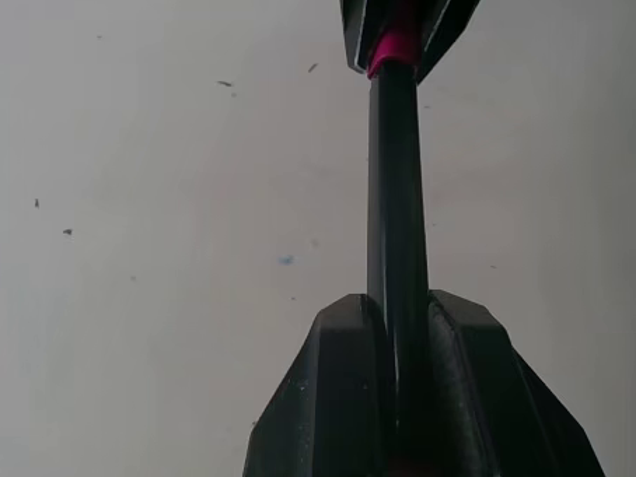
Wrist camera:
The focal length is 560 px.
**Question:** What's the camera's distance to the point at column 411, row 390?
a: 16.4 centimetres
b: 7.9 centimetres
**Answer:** b

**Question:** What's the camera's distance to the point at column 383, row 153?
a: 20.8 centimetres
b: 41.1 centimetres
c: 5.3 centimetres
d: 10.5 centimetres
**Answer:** d

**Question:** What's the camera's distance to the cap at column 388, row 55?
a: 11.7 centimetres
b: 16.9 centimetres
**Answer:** a

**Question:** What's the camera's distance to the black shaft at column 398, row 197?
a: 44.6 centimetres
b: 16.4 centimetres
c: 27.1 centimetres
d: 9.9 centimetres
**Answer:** d

